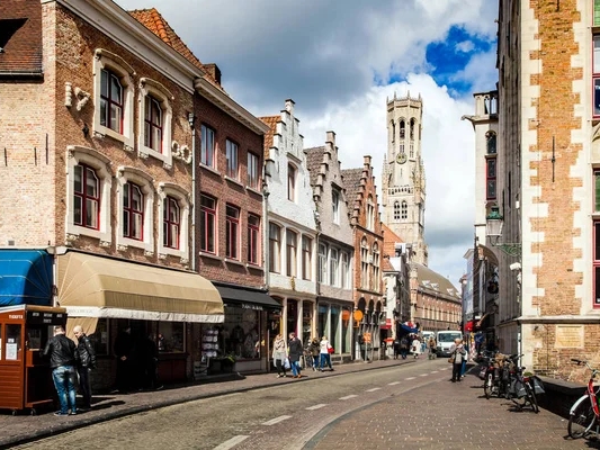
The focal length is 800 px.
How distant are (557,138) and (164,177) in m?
11.9

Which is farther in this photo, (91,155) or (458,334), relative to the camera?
(458,334)

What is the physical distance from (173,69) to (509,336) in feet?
43.7

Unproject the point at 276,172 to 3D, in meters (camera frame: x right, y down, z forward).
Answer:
(-1.03, -2.29, 34.93)

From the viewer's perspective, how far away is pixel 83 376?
1593 centimetres

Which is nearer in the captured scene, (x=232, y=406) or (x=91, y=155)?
(x=232, y=406)

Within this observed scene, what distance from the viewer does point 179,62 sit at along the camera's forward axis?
82.8 feet

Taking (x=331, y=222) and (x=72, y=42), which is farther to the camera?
(x=331, y=222)

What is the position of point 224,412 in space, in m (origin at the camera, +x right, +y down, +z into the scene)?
(-1.50, 3.74, 15.97)

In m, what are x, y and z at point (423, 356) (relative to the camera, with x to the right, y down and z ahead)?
(12.12, 12.84, 77.99)

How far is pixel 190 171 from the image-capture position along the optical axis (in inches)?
1040

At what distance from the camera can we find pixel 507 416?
15081mm

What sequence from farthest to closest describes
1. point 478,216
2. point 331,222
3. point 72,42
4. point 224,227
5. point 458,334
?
1. point 458,334
2. point 331,222
3. point 478,216
4. point 224,227
5. point 72,42

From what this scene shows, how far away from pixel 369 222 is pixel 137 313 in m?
33.0

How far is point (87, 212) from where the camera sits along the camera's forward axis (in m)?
20.5

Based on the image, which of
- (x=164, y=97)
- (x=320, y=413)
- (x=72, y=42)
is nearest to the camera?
(x=320, y=413)

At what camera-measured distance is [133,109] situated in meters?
22.9

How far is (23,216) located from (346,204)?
29.5 metres

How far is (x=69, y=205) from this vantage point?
19.3 m

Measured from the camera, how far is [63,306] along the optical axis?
1840 centimetres

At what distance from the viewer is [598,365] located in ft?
56.4

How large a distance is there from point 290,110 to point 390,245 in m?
43.8

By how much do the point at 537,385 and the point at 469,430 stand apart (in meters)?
3.34
